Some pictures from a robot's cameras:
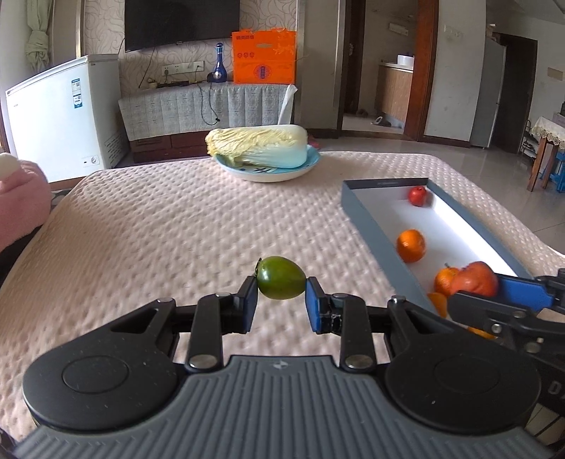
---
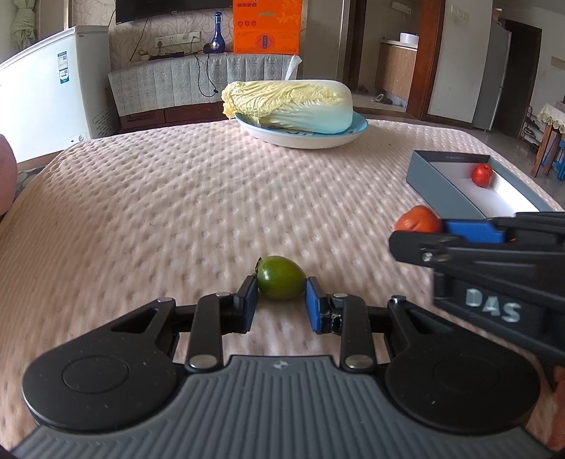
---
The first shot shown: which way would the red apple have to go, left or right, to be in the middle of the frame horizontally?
Left

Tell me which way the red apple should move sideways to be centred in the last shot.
Left

